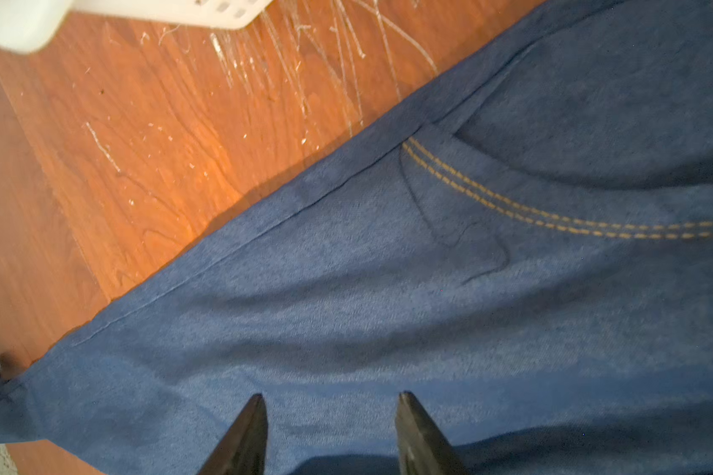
fingertips to the white perforated basket near (30,21), forward component along the tool axis only in centimeters? Number only.

4.2

sideways and vertical correction to aim the gripper at the white perforated basket near (30,21) in centimeters? Number only. Positive means right and down.

-8.9, -10.6

Along the approach axis only, how far from the fingertips to the denim near (381,285) in centimeters? Number only.

7.2

Should the end effector go left or right so it's aligned with the denim near (381,285)?

right

